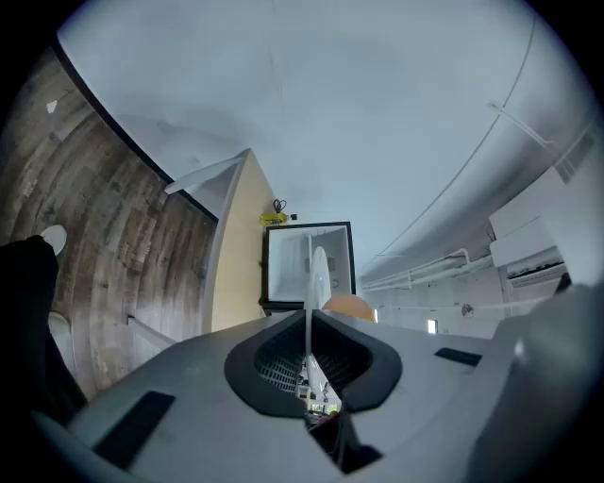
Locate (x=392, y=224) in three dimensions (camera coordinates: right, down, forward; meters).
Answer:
(0.925, -0.170, 1.363)

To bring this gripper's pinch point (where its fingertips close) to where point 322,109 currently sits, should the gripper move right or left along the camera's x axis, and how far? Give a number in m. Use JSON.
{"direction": "right", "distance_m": 0.066}

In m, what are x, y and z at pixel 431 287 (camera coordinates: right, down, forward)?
(2.661, 0.971, 2.316)

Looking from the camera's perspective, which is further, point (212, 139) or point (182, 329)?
point (182, 329)

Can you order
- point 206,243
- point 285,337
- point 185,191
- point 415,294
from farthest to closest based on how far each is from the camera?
point 415,294 → point 206,243 → point 185,191 → point 285,337

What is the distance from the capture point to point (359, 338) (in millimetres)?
62

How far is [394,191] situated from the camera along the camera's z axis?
90.6cm

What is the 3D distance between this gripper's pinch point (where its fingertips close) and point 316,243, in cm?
79.4

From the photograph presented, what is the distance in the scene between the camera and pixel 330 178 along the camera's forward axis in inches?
33.24

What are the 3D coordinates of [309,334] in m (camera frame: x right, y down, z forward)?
(0.003, 0.069, 0.094)

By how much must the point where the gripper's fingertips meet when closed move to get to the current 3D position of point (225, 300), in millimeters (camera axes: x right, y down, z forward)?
(-265, 139, 296)

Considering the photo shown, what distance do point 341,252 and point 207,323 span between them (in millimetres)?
753

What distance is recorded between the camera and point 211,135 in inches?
20.97

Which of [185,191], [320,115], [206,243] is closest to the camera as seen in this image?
[320,115]

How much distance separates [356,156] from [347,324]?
0.827m

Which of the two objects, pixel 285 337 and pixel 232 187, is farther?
pixel 232 187

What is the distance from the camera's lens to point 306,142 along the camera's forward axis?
0.622 m

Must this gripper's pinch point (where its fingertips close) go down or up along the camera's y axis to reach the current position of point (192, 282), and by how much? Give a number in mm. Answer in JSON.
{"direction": "down", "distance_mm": 291}

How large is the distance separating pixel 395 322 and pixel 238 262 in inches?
181.93

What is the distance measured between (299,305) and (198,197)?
1080 millimetres

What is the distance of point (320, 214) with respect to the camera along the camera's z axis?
1.234 m

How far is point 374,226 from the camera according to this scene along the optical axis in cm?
142.3

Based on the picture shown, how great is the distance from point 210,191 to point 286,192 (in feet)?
1.827

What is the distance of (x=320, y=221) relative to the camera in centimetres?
133.8

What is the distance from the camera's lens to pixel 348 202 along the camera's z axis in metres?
1.066

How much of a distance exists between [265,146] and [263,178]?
199 millimetres

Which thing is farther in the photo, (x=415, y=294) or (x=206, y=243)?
(x=415, y=294)
